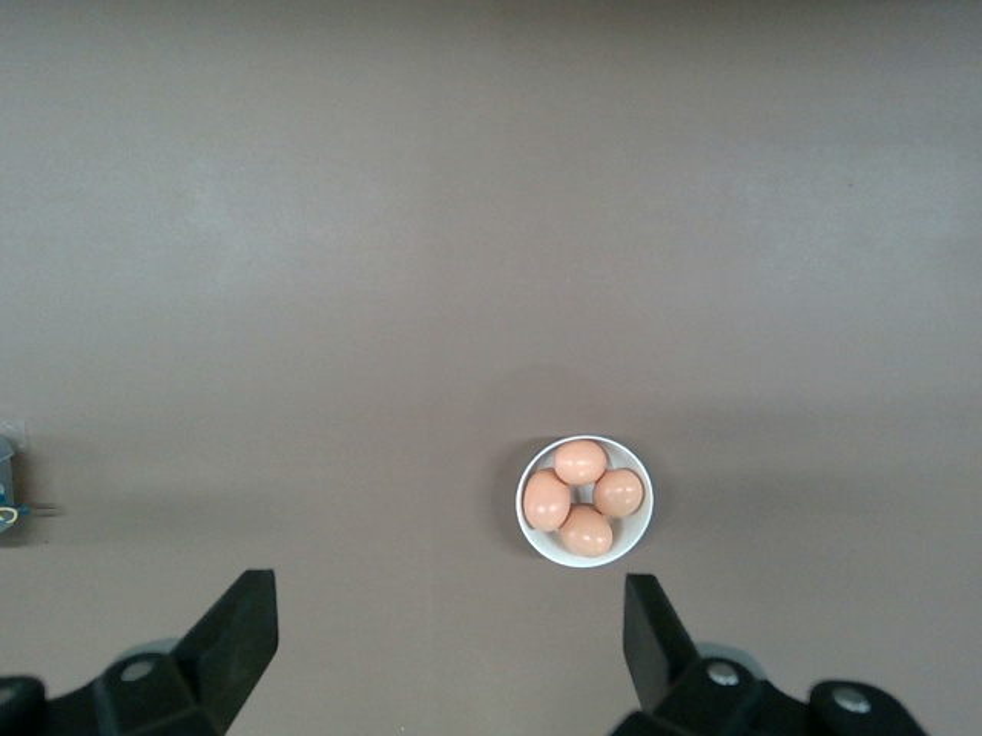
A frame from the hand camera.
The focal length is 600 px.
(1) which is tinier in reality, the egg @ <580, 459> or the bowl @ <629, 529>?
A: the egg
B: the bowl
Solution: A: the egg
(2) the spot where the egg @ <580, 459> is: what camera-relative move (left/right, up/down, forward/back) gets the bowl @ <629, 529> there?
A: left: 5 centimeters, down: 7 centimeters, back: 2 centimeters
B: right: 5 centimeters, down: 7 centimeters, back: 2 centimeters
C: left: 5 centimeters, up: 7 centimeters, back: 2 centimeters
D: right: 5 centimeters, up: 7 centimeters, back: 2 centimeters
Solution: C: left: 5 centimeters, up: 7 centimeters, back: 2 centimeters
